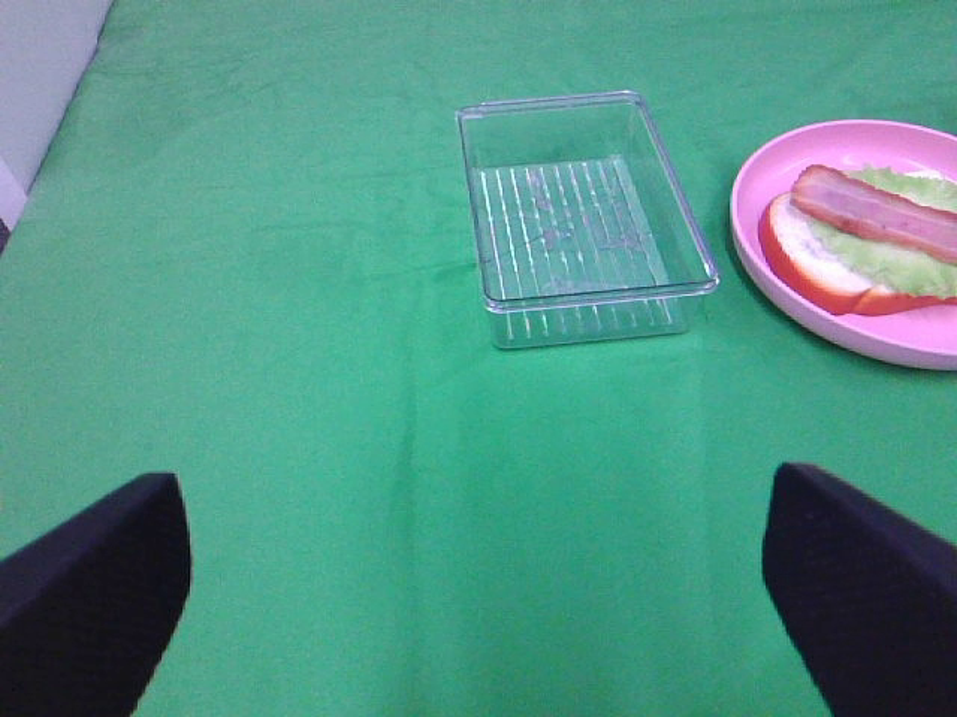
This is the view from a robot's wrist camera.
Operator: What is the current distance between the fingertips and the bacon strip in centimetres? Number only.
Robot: 44.0
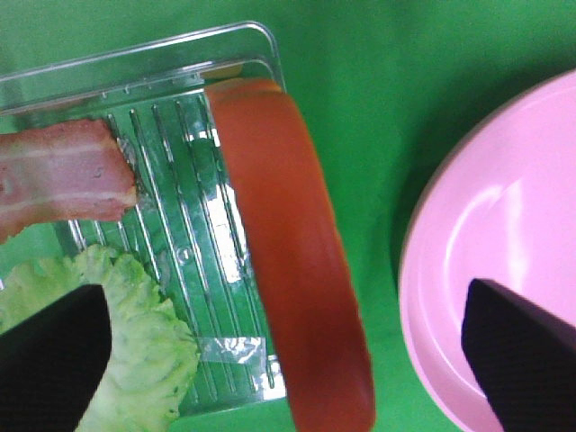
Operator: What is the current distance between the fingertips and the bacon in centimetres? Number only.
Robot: 15.1
